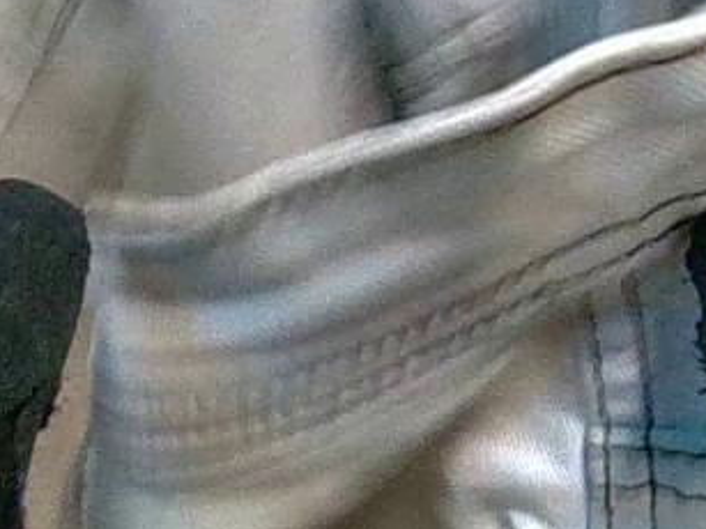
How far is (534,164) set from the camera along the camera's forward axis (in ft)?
0.309

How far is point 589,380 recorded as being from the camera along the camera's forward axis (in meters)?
0.113

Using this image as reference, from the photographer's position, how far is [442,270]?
10.4 centimetres

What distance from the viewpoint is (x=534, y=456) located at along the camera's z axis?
0.118 meters

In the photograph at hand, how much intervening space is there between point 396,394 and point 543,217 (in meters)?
0.030

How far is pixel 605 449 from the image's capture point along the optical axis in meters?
0.116

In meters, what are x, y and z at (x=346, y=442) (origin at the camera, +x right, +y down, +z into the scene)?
(-0.001, 0.022, 0.118)

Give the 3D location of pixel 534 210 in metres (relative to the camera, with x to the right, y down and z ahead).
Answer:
(0.019, -0.006, 0.098)

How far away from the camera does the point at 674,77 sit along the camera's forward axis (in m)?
0.088

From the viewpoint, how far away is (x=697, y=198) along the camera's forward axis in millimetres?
100

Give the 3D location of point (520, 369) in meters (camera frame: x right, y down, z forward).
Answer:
(0.020, 0.013, 0.114)

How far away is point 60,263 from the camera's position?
95 millimetres

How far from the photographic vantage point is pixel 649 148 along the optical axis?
94 mm
